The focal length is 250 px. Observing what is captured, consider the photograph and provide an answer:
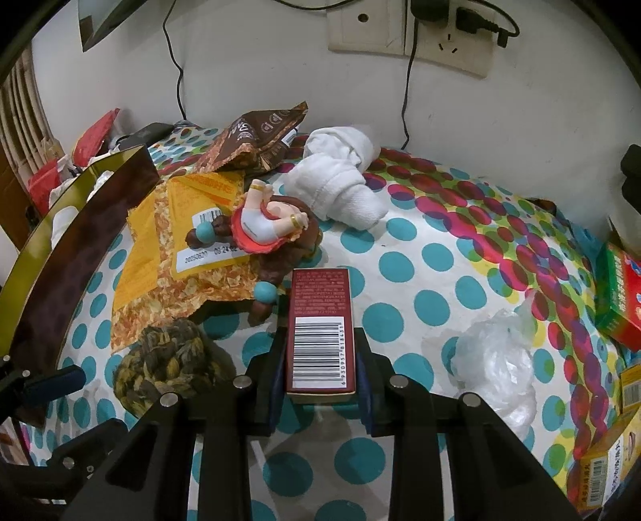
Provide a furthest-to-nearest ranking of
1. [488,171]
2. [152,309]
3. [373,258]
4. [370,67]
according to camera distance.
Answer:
[488,171] → [370,67] → [373,258] → [152,309]

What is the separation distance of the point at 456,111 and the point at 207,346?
29.5 cm

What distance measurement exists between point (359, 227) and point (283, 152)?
124 mm

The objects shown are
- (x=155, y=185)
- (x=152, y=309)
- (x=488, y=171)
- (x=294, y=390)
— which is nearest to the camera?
(x=294, y=390)

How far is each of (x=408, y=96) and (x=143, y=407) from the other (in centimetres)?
32.4

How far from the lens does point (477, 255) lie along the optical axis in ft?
0.528

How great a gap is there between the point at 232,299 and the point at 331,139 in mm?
151

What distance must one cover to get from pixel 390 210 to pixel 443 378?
13.5cm

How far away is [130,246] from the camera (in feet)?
0.614

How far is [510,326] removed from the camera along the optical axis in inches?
3.55

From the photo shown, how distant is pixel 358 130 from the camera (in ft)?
0.647

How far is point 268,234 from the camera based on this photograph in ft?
0.348

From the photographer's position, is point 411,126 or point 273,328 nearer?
point 273,328

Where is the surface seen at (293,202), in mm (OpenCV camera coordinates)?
(-15, -40, 138)

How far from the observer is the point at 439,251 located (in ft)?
0.540

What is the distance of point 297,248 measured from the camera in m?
0.133

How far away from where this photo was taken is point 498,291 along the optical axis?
0.141m

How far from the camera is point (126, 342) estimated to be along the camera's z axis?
106 mm

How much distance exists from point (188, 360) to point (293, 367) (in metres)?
0.044

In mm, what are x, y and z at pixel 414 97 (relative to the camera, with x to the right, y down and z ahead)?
(101, -188, 201)

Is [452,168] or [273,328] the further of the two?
[452,168]

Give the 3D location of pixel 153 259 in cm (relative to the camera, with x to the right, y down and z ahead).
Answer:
(-10.2, -0.8, 12.7)

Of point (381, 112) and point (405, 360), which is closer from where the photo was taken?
point (405, 360)
